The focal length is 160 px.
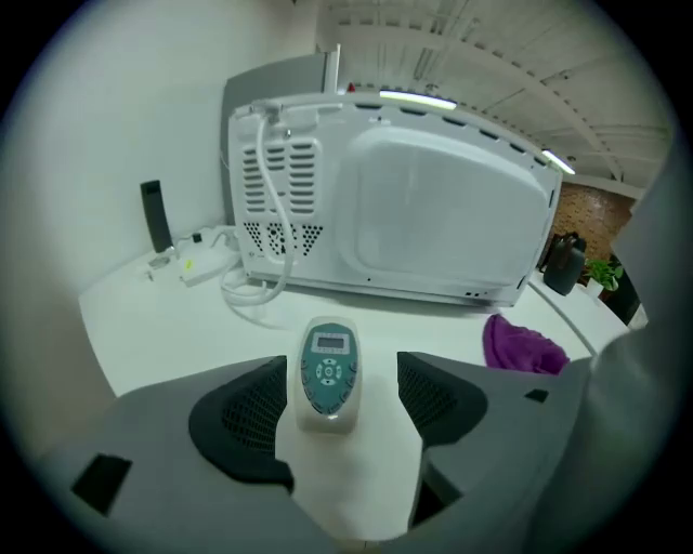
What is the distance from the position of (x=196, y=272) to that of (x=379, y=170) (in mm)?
375

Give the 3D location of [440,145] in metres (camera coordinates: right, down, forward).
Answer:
(0.094, -0.127, 0.123)

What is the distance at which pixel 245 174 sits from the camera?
166 millimetres

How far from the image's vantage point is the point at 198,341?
0.503 feet

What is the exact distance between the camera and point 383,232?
17.5 centimetres

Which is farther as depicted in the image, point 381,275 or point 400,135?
point 381,275

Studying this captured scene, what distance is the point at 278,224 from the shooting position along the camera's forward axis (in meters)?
0.196

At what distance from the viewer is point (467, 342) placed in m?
0.182

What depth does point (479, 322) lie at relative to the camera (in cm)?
21.4

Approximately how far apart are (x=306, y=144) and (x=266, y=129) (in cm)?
5.3

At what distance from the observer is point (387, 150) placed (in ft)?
0.419

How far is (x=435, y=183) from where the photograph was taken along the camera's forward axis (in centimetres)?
13.5

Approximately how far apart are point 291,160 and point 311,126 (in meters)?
0.043

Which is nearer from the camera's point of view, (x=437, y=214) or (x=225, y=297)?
(x=437, y=214)

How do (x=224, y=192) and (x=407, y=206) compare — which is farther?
(x=224, y=192)

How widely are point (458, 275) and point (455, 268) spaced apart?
1.3 centimetres

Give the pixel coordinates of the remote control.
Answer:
(328,373)

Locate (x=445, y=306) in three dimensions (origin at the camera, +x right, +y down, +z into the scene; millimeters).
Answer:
(170, 55, 247)
